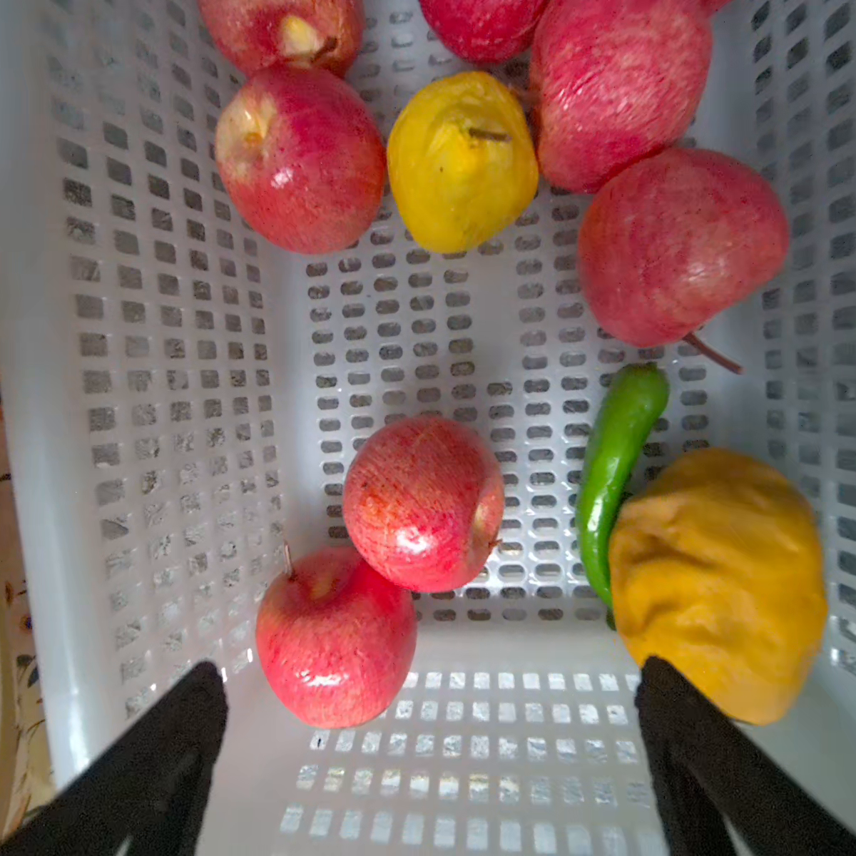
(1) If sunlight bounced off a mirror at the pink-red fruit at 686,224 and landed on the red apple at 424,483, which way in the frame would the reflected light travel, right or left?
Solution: left
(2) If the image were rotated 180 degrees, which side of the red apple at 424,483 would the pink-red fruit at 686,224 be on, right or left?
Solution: left
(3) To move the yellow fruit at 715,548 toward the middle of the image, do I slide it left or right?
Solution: left
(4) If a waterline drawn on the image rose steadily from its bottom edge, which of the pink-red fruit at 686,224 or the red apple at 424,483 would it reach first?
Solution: the red apple
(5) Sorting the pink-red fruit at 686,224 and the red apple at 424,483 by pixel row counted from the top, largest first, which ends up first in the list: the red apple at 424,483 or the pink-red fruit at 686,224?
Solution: the red apple
